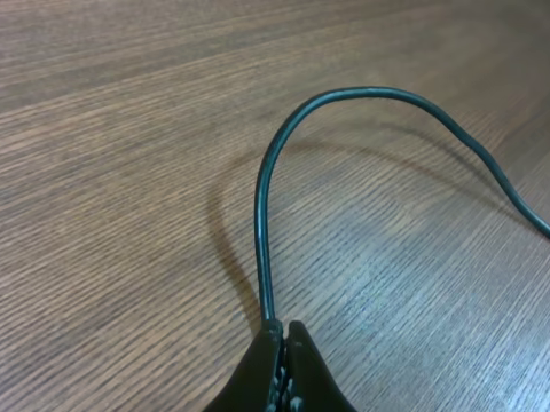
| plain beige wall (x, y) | plain beige wall not found |
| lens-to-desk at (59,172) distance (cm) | 15.4 |
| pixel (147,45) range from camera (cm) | 20.5 |
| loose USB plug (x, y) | loose USB plug not found |
